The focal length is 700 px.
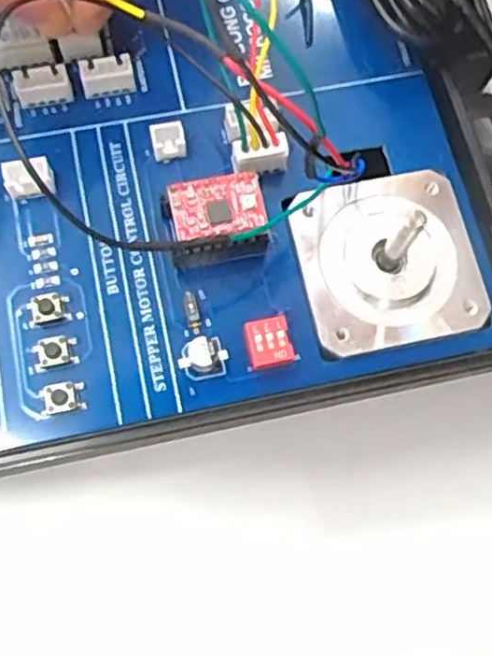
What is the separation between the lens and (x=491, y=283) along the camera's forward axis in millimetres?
166

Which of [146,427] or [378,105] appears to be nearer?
[146,427]

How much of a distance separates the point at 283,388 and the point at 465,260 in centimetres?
5.3

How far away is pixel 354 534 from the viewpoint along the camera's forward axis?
7.22 inches

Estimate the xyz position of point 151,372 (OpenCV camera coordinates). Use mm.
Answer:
(-21, 10, 158)

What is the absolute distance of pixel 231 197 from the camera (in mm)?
156

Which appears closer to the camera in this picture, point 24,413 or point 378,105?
point 24,413

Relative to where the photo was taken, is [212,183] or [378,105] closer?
[212,183]

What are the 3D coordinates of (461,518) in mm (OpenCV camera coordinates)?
(56, 49, 185)

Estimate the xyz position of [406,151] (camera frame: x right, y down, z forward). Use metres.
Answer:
(0.041, -0.045, 0.177)

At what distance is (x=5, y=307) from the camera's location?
0.160 m

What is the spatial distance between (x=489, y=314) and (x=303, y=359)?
0.045 metres

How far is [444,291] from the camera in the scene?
163mm

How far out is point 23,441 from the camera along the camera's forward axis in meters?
0.152

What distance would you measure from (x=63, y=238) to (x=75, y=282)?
0.012 meters

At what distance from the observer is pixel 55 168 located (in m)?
0.170

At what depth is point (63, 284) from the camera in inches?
6.38

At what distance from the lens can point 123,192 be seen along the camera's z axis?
0.556 feet

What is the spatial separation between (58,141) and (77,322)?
1.88 inches

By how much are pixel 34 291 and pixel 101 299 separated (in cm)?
1.6
